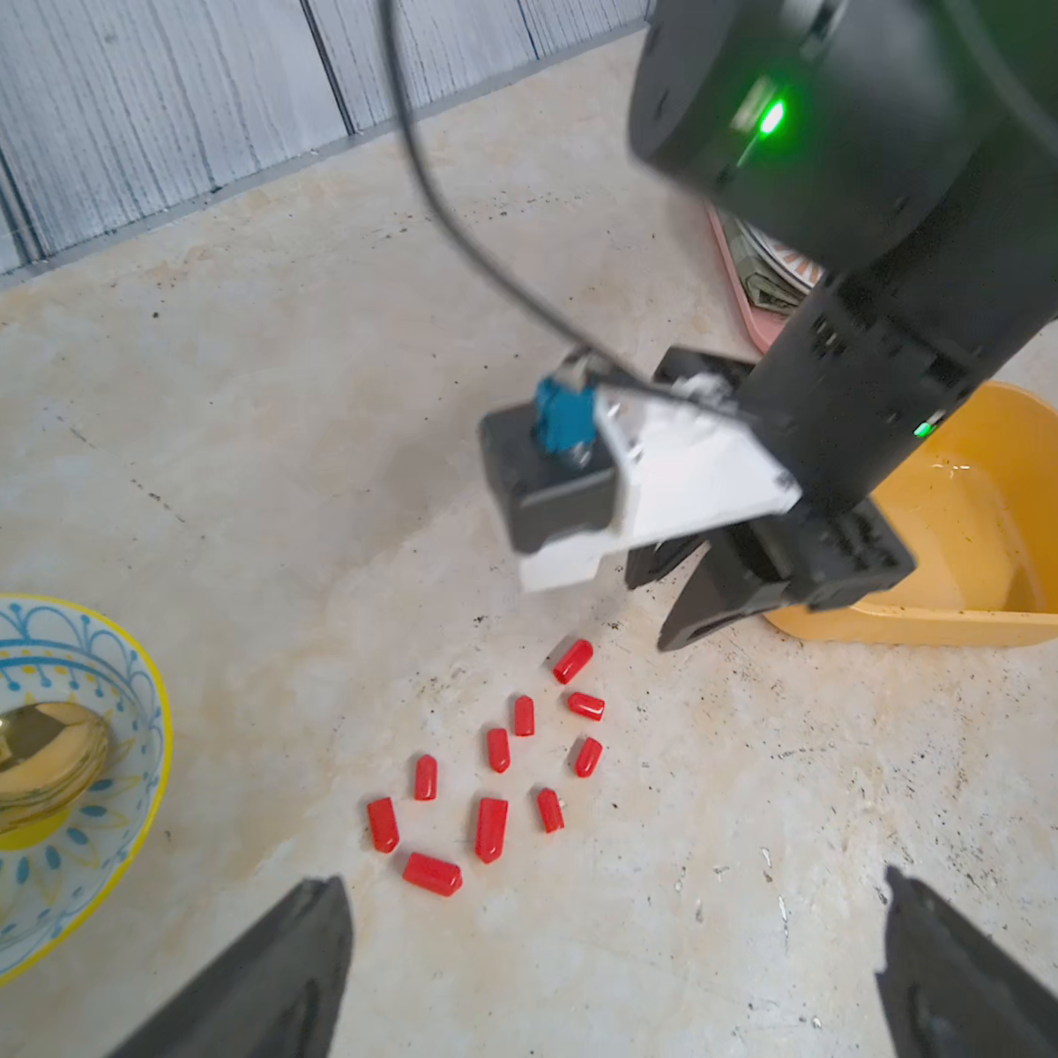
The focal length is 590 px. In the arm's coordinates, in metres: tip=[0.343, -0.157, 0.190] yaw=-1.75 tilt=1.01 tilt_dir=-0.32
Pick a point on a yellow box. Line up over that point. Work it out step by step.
Yellow box: at (1004, 512)
Where the gripper would land: (499, 911)
Offset right in the picture: about 0.338 m
Offset up in the picture: about 0.232 m
Picture right, in the arm's axes = (cos(yaw), sin(yaw)) = (cos(-1.75), sin(-1.75)) = (-0.178, -0.984)
Picture up, in the arm's axes = (-sin(yaw), cos(yaw)) = (0.984, -0.178)
Move = offset right * picture right + offset up * picture up = 0.338 * (-0.178, -0.984) + 0.232 * (0.984, -0.178) = (0.168, -0.374) m
New position = tip + move = (0.343, -0.157) + (0.168, -0.374) = (0.511, -0.531) m
Distance to move = sqrt(0.168^2 + (-0.374)^2) = 0.410 m
Lined up before the move (within 0.02 m)? 0.410 >= 0.02, so no
